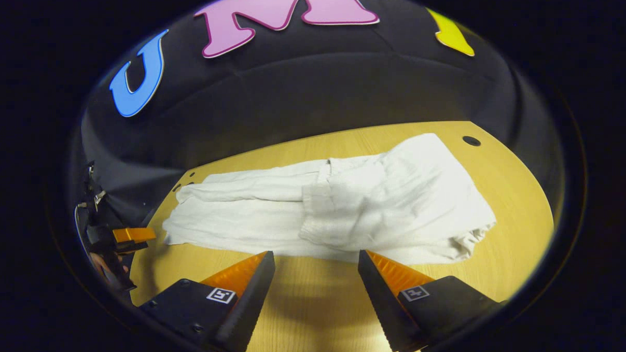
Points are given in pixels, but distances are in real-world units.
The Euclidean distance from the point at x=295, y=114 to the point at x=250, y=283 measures 41 cm.
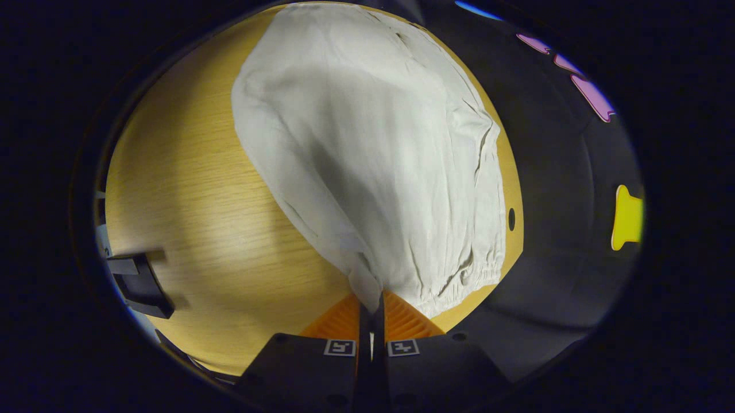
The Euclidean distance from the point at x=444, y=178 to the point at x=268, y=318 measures 22 cm.
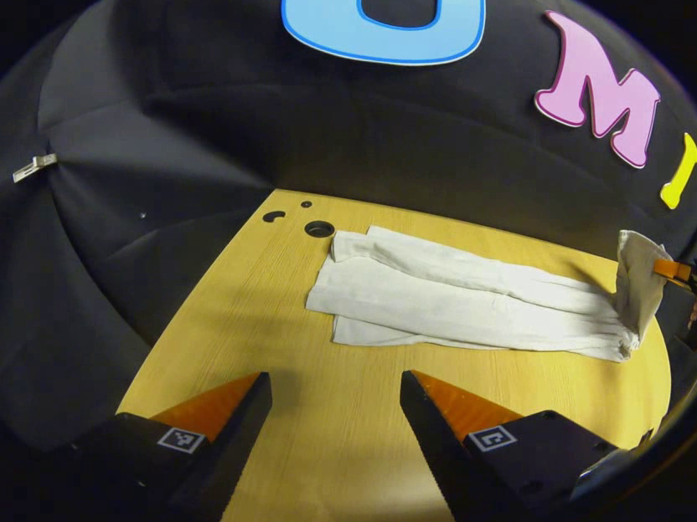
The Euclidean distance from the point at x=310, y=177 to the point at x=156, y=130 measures 35 cm.
